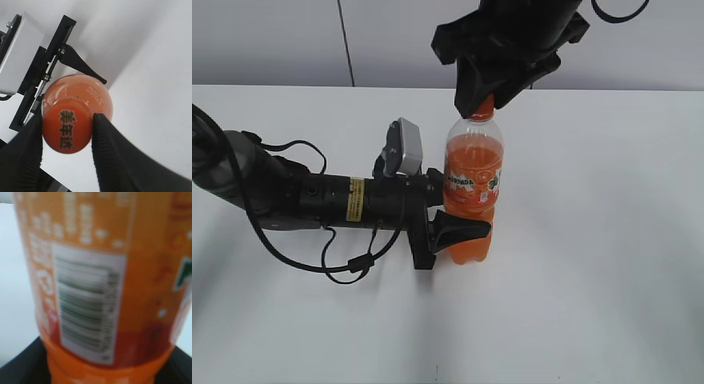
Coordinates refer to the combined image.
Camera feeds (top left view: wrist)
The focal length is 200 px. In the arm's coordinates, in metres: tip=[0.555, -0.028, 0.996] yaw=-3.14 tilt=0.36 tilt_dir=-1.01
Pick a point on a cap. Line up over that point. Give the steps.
Cap: at (67, 129)
Where the gripper would land: (68, 129)
Error right in the image ~ 0.002 m
Error up in the image ~ 0.004 m
Image right, in the arm's axes = (cos(yaw), sin(yaw)) = (cos(-3.14), sin(-3.14)) = (-1.000, -0.002)
Image up, in the arm's axes = (-sin(yaw), cos(yaw)) = (0.002, -1.000)
Move = error right * image right + error up * image up = 0.002 * (-1.000, -0.002) + 0.004 * (0.002, -1.000) = (-0.002, -0.004) m
Target = tip + move = (0.555, -0.028) + (-0.002, -0.004) = (0.553, -0.032) m
Distance to move = sqrt((-0.002)**2 + (-0.004)**2) = 0.004 m
Lined up to begin with (within 0.02 m)? 0.004 < 0.02, so yes
